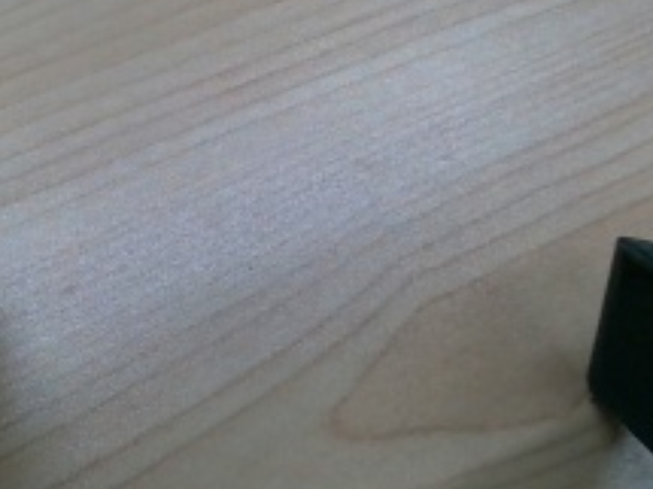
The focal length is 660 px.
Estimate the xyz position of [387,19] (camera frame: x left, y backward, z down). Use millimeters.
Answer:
(-11, -131, -44)

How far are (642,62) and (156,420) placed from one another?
0.363 ft

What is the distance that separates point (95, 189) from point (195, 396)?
3.8cm

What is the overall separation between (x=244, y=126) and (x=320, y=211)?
21mm

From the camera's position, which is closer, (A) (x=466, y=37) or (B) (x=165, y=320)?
(B) (x=165, y=320)

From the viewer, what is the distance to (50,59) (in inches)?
4.53

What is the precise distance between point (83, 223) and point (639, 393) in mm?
81

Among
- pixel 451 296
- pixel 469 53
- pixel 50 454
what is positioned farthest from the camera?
pixel 469 53

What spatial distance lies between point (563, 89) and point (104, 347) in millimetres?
94

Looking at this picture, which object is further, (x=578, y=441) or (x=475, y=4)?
(x=475, y=4)

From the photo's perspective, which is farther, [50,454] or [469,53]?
[469,53]

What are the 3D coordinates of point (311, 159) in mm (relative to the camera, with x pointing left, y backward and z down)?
(3, -115, -15)

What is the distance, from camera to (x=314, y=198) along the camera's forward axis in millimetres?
112

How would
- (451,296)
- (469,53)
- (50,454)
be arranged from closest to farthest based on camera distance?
1. (50,454)
2. (451,296)
3. (469,53)

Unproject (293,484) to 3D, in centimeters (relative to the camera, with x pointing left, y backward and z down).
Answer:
(0.5, -9.3, 3.3)

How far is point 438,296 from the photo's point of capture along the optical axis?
0.11 m

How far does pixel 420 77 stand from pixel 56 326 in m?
0.08

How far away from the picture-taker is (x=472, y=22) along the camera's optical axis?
0.13 meters

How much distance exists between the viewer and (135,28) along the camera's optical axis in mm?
121

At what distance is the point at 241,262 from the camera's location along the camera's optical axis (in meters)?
0.10

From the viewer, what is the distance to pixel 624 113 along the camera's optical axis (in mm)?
130

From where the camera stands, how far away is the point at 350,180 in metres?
0.12

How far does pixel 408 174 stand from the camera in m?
0.12
